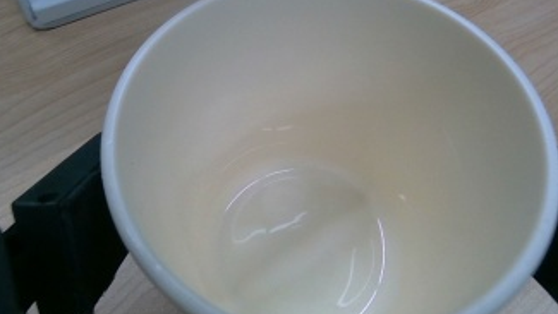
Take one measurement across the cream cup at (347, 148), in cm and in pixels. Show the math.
True size ≈ 8.1 cm
Edge pixels: (102, 148), (557, 148)
Apparent size = 557 - 102 = 455 px
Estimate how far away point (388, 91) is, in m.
0.100
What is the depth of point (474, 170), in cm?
8.3
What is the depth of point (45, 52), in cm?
20.2
